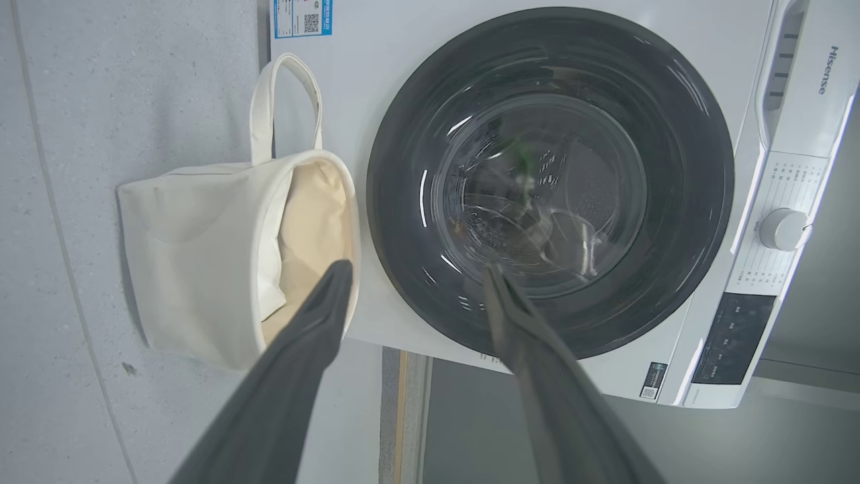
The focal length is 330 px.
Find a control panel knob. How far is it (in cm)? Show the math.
Location: (783, 228)
Endpoints: (775, 249), (788, 208)
Apparent size = sqrt((788 - 775)**2 + (249 - 208)**2) = 43 px
True size ~ 5.7 cm
Distance from the camera = focal length * true size / apparent size = 330 * 5.7 / 43 = 43.7 cm
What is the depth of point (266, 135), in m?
0.361
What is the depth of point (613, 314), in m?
0.489
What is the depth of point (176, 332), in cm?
39.3
